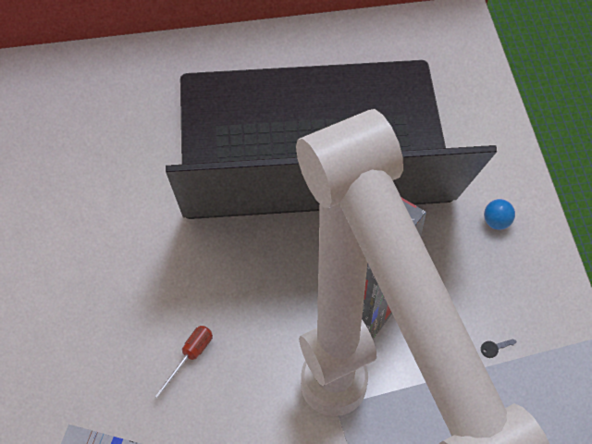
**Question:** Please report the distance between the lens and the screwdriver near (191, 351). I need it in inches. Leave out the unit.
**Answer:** 43.5

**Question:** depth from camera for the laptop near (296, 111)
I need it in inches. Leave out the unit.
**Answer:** 51.6

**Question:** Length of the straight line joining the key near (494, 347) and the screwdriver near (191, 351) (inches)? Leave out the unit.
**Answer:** 14.3

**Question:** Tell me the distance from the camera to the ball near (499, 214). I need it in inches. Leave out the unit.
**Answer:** 47.0

